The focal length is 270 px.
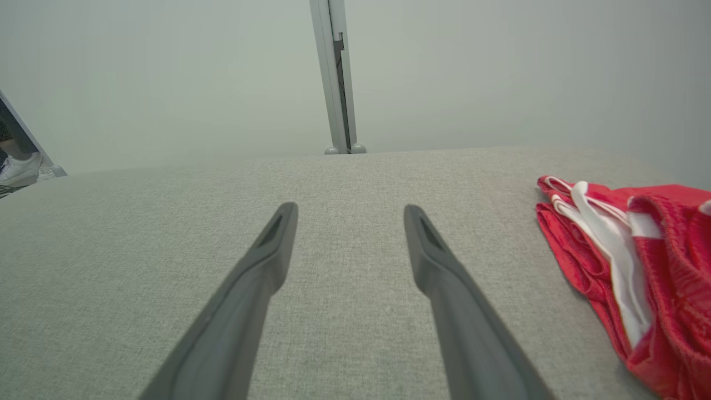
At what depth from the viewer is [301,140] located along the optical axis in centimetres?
73.0

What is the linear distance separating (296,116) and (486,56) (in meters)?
0.460

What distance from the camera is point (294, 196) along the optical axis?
1.048 feet

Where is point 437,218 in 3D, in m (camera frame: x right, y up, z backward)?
(0.080, -0.020, -0.263)

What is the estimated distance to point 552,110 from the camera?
0.627 metres

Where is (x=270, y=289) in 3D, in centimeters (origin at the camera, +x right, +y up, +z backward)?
(-2.4, -2.7, -8.0)

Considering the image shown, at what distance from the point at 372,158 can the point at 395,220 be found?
159mm

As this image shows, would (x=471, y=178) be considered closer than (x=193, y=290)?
No

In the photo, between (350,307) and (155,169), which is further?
(155,169)

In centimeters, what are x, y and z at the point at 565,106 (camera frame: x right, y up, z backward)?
(49.0, 21.0, -61.8)

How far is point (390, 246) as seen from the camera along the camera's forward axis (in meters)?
0.237

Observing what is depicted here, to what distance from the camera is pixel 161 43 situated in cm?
62.6

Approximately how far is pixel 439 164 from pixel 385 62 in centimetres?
36.8

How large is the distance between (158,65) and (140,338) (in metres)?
0.710

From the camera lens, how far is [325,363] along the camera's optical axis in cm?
16.6

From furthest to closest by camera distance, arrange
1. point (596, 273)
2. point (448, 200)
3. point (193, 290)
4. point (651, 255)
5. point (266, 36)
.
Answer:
point (266, 36) → point (448, 200) → point (193, 290) → point (596, 273) → point (651, 255)

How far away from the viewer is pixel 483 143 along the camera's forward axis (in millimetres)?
690

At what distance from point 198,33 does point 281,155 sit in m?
0.335

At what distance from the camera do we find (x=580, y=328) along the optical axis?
16.7cm

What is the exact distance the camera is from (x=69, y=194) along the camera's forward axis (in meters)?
0.420

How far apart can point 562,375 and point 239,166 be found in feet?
1.379

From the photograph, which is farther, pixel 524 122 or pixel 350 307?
pixel 524 122

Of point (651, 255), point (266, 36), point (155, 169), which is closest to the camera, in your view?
point (651, 255)
